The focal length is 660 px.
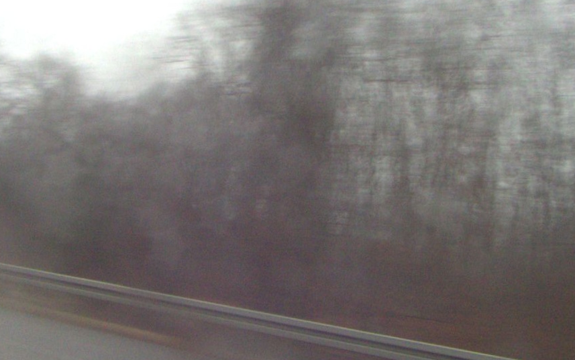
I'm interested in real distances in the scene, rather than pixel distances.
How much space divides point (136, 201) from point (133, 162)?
1.89m

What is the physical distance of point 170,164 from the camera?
87.8ft

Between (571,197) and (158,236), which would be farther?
(571,197)

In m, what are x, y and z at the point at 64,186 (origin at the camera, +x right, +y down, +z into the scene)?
(-9.58, 0.22, 27.69)

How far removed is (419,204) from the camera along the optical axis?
2272cm

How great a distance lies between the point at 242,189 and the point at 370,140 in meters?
5.14

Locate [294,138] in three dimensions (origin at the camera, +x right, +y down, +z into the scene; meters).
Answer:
(0.20, -1.50, 25.45)

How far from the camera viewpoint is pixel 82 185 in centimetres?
2809

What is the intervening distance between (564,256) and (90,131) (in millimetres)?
16445

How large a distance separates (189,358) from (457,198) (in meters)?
19.7

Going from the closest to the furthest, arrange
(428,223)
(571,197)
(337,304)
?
(337,304) < (428,223) < (571,197)

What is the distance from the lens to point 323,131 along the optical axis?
27118mm

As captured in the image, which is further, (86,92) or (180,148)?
(180,148)

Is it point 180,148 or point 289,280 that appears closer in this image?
point 289,280

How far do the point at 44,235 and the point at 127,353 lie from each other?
20328mm

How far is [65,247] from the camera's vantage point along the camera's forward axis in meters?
27.4

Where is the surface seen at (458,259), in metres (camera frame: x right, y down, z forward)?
(6.72, 3.07, 26.90)

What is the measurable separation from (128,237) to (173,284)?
2493mm

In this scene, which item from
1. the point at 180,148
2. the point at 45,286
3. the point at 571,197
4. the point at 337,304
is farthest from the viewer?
the point at 571,197

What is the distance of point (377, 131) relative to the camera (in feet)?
74.6

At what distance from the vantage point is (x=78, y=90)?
24.5m

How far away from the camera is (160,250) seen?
2606cm

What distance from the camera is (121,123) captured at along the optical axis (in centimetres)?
2528
